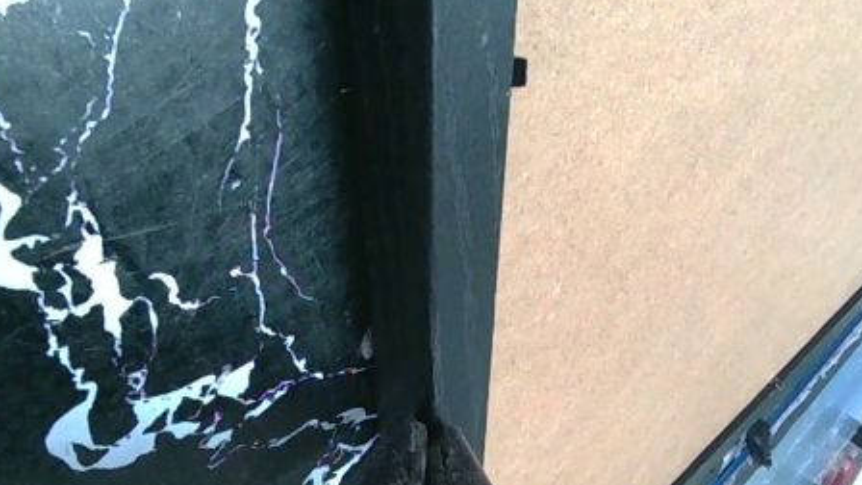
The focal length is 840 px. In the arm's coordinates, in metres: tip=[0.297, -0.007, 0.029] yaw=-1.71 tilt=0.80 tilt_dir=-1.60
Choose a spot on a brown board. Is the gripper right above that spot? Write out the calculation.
Brown board: pixel (780, 20)
Spot straight below the gripper: (386, 405)
Gap right in the image ≈ 0.119 m
Gap up in the image ≈ 0.036 m
Image right, in the arm's axes = (cos(yaw), sin(yaw)) = (cos(-1.71), sin(-1.71)) = (-0.139, -0.990)
Image up, in the arm's axes = (-sin(yaw), cos(yaw)) = (0.990, -0.139)
Move = gap right × image right + gap up × image up = 0.119 × (-0.139, -0.990) + 0.036 × (0.990, -0.139) = (0.019, -0.123) m
Target = tip + move = (0.297, -0.007) + (0.019, -0.123) = (0.316, -0.130) m
Distance to move = √(0.019² + (-0.123)²) = 0.124 m
Lined up (within 0.02 m)? 0.124 ≥ 0.02, so no
